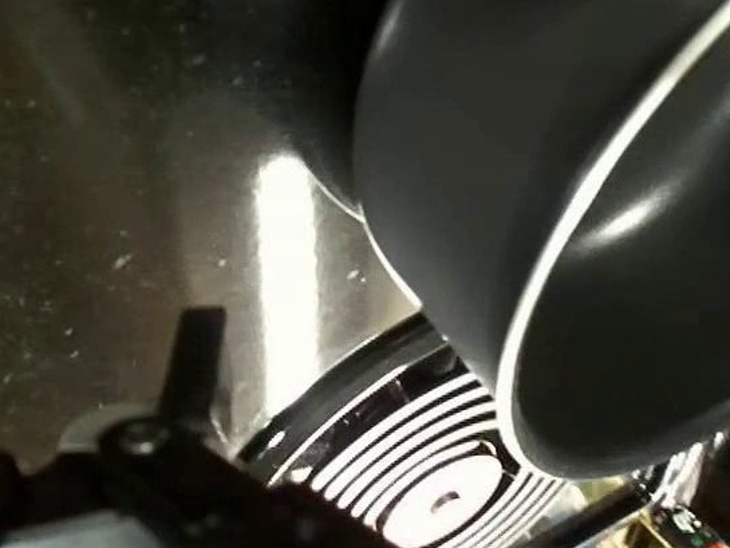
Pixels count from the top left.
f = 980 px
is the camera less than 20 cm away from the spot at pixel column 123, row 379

no

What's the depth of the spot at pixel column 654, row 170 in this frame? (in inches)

12.6 in

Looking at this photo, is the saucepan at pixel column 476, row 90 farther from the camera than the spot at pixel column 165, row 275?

no

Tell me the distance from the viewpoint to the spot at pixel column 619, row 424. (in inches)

11.2 in

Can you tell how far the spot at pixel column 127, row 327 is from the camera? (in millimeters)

267 mm

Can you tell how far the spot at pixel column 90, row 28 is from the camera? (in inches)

7.9 in

